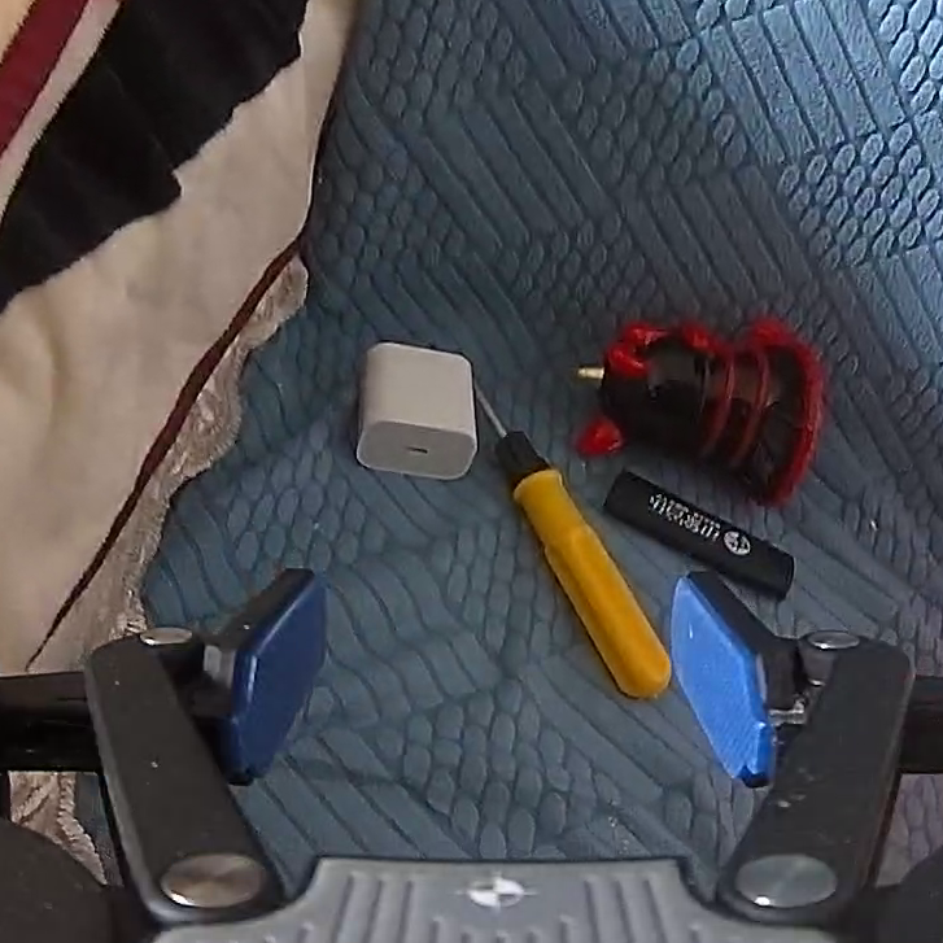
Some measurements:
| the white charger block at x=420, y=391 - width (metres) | 0.04 |
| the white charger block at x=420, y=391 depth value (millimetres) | 381 |
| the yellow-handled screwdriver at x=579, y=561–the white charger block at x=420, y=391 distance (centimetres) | 9 |
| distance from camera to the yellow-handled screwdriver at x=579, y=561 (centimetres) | 37 |
